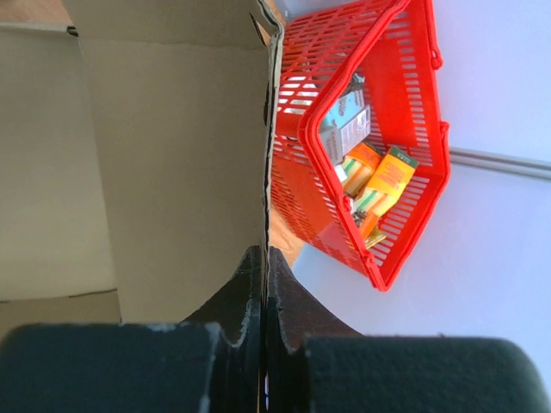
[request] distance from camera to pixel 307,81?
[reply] Close to 502 mm.
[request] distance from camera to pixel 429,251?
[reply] Close to 814 mm.
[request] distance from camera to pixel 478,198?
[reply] Close to 809 mm.
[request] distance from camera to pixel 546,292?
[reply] Close to 679 mm.
